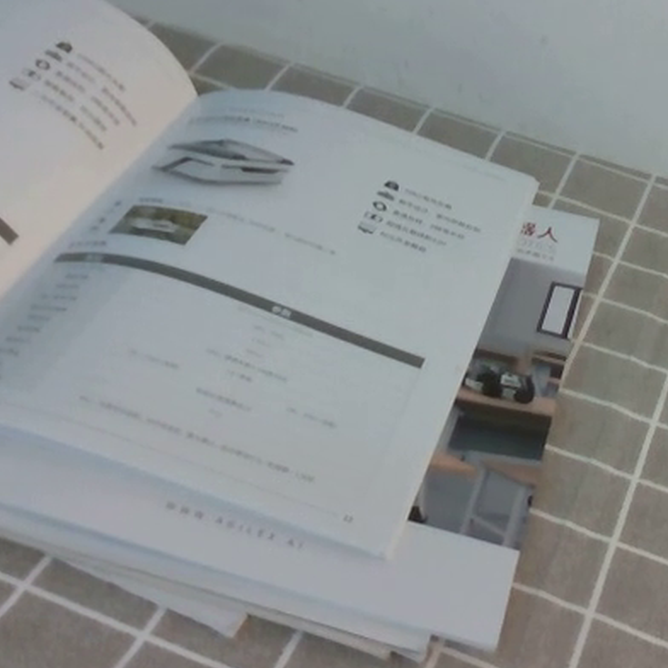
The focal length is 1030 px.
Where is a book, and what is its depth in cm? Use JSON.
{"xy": [213, 304], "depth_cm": 46.6}
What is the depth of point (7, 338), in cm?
43.6
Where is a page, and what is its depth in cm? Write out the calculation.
Pixel: (251, 331)
Endpoints: (70, 238), (461, 376)
Size in the image = sqrt((461 - 70)^2 + (376 - 238)^2) = 415 px
Real size ≈ 19.6 cm
Distance from the camera = focal length * real size / size in the image = 1030 * 19.6 / 415 = 48.6 cm
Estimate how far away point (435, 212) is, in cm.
55.4
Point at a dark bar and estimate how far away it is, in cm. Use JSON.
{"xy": [123, 261], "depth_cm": 47.8}
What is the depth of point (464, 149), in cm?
62.6
